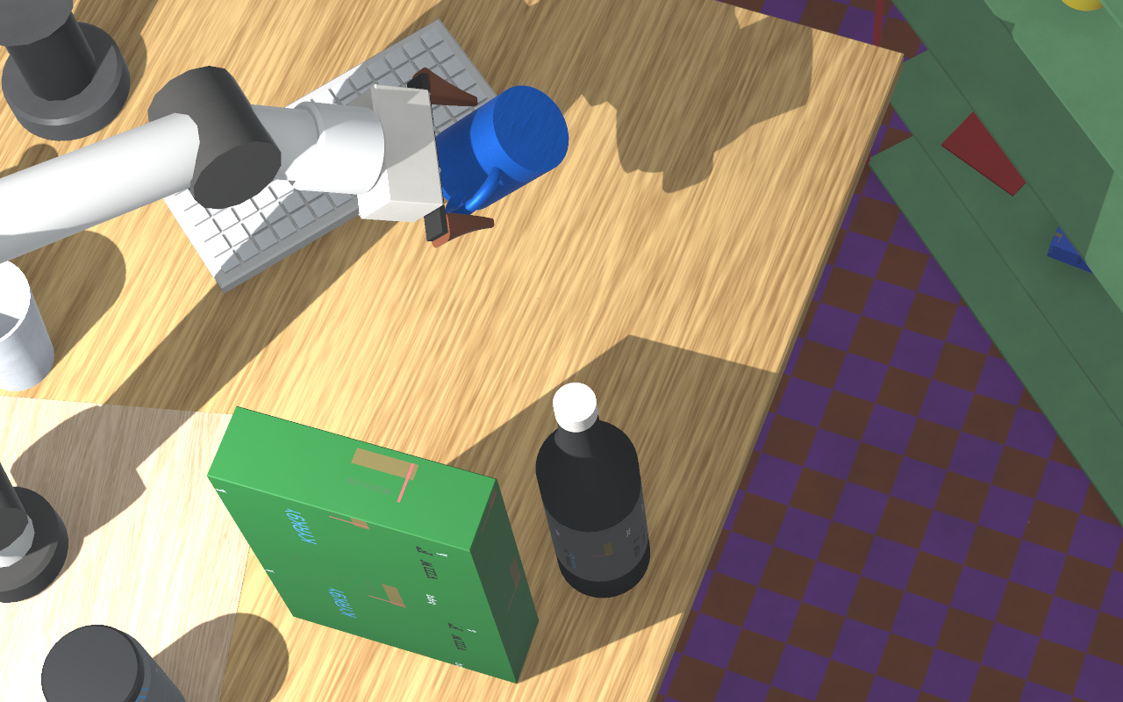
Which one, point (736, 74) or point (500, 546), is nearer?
point (500, 546)

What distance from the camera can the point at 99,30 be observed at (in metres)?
1.971

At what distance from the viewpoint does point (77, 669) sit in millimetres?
1589

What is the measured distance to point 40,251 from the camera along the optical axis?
1.914 m

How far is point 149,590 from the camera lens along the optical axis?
1.765 m

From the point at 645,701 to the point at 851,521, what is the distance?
0.811 m

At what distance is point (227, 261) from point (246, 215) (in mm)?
47

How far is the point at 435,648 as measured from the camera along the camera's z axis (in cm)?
168.9

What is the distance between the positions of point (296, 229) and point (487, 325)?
193 mm

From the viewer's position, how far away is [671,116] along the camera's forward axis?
1.919 m

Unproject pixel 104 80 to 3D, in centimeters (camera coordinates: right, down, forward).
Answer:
(-41.4, -24.5, 194.5)

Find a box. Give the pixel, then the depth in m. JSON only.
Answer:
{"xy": [379, 541], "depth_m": 1.479}

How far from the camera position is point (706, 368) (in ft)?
5.937

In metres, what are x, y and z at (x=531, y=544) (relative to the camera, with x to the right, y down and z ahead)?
(-0.025, 0.158, 1.754)

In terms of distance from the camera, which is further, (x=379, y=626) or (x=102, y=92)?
(x=102, y=92)

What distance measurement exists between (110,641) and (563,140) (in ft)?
1.694

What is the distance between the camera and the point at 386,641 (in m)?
1.719
